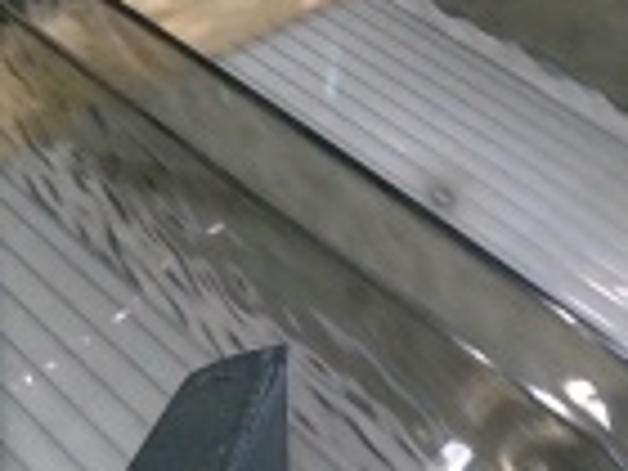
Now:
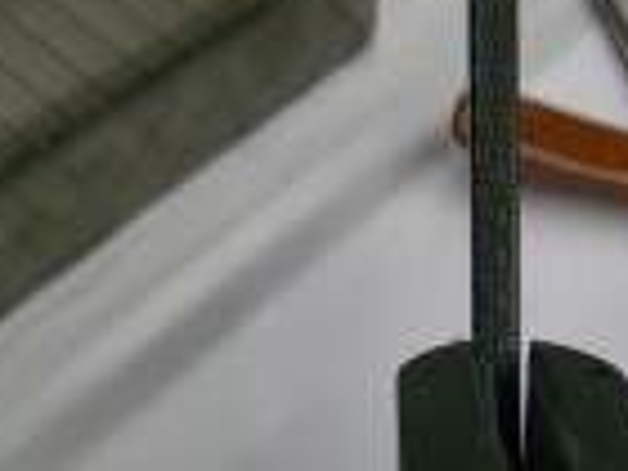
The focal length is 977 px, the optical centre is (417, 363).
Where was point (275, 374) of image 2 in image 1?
out of view
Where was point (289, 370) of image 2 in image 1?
out of view
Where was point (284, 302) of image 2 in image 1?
out of view
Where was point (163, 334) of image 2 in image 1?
out of view
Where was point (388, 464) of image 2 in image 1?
out of view
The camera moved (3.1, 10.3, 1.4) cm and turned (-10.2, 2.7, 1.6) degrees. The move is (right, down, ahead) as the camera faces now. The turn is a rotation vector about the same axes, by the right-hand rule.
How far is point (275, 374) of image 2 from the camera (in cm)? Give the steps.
In image 1: out of view, so can't triangulate
Estimated depth ≈ 18.6 cm
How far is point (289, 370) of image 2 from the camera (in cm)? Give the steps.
In image 1: out of view, so can't triangulate
Estimated depth ≈ 18.7 cm
